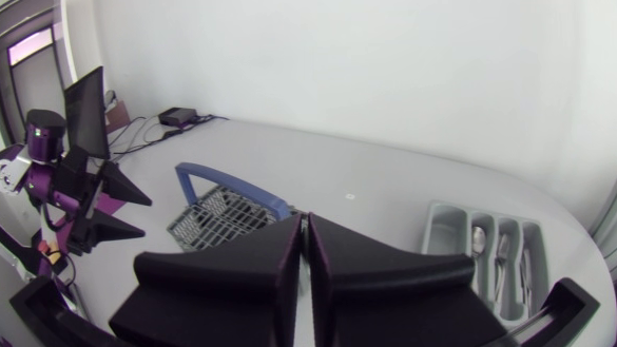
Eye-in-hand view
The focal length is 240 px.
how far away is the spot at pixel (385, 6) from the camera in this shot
19.9 inches
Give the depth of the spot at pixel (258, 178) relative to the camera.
25.8 inches
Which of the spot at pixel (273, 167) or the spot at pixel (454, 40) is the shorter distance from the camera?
the spot at pixel (454, 40)
